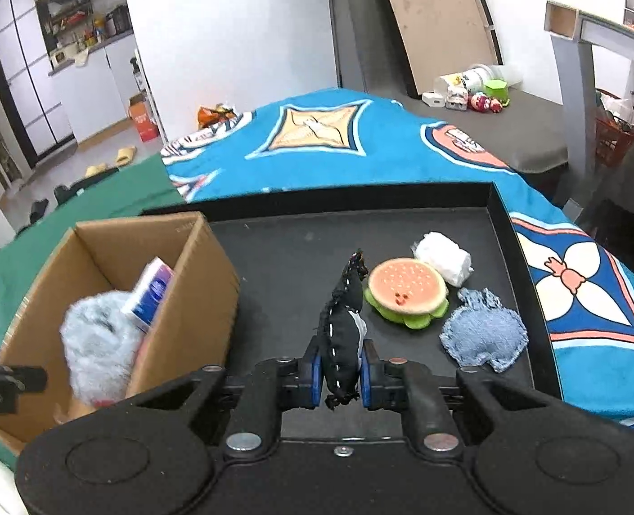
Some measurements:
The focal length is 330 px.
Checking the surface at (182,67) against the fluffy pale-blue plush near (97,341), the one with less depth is the fluffy pale-blue plush near (97,341).
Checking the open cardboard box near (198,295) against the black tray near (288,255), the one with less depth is the open cardboard box.
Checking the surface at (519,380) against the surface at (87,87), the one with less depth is the surface at (519,380).
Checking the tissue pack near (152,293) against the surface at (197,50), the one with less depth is the tissue pack near (152,293).
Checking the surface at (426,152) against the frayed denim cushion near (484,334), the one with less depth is the frayed denim cushion near (484,334).
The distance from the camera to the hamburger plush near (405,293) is 24.0 centimetres.
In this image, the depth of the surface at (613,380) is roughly 17.6 centimetres.
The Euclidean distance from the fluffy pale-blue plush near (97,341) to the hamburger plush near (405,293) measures 23.1 centimetres.
